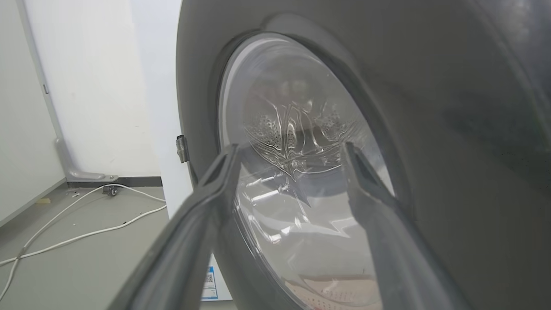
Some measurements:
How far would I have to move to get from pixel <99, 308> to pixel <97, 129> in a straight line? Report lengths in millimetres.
705 mm

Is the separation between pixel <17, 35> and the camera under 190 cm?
yes

